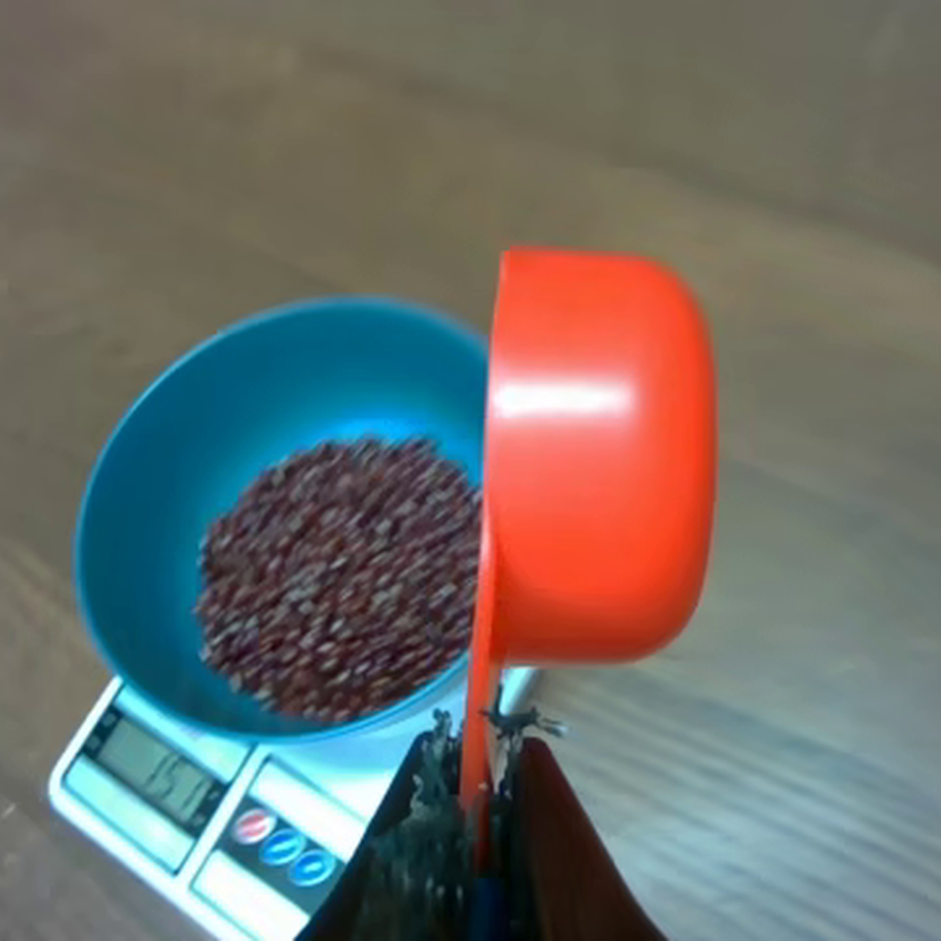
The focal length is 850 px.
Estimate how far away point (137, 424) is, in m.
0.32
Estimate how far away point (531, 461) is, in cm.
10.0
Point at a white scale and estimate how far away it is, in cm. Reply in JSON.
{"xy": [233, 819], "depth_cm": 32.4}
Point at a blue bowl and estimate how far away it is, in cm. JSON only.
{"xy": [343, 367], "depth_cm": 35.1}
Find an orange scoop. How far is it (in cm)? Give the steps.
Position in the image: (599, 375)
Edge pixels: (485, 526), (707, 542)
Size in pixels = √((707 - 485)² + (542 - 526)²) = 223 px
True size ≈ 2.8 cm
Distance = focal length × true size / size in pixels = 850 × 2.8 / 223 = 10.7 cm
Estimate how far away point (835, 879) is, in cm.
30.6
